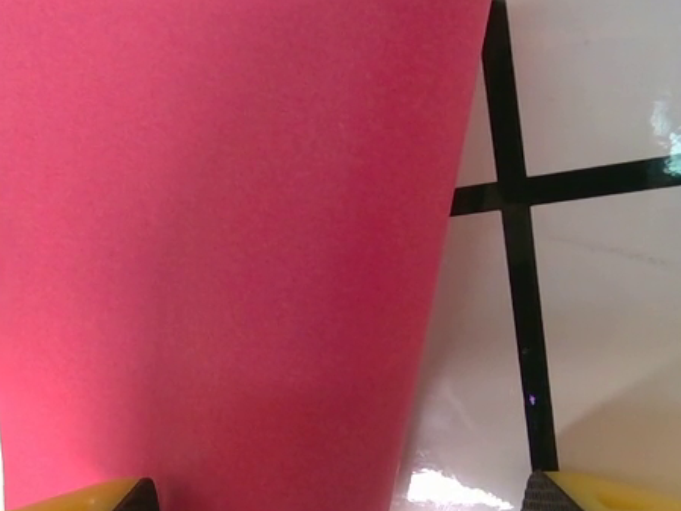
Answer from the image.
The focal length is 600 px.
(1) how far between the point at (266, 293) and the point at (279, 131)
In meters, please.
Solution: ~0.024 m.
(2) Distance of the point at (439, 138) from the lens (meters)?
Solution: ~0.083 m.
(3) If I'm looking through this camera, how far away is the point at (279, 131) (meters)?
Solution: ~0.087 m.
